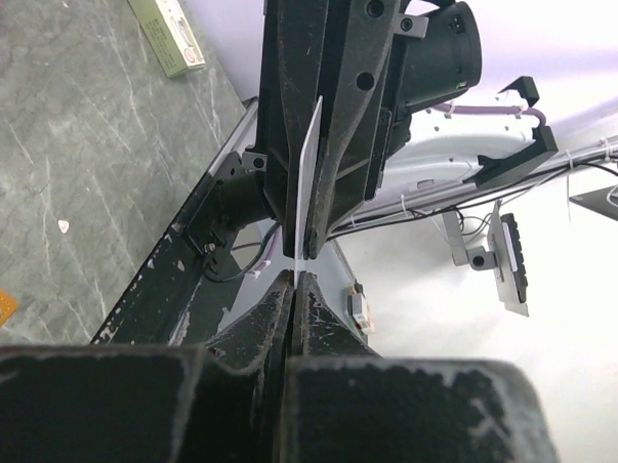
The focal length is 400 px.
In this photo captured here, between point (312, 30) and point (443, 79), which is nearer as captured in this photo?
point (312, 30)

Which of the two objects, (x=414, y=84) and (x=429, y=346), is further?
(x=429, y=346)

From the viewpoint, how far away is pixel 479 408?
31 millimetres

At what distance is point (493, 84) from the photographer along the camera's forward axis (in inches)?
26.04

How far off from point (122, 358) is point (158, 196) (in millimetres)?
410

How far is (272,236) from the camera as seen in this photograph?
0.620 metres

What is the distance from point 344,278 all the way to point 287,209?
0.810 meters

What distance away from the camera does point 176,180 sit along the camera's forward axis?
1.480 ft

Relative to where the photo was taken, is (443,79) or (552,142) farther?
(552,142)

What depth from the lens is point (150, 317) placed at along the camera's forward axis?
1.180 ft

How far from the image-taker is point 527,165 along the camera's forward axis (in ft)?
1.492

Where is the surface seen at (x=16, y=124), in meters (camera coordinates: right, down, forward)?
(-0.214, -0.079, 0.294)

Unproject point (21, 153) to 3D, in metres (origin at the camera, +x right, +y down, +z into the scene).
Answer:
(-0.209, -0.057, 0.291)

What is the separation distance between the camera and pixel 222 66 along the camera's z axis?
69.5 centimetres

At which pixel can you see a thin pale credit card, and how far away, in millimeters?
(307, 178), 153 millimeters

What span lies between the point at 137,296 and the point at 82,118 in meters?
0.164

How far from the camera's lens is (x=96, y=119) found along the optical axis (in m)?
0.367

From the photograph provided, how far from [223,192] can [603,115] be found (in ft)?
2.146
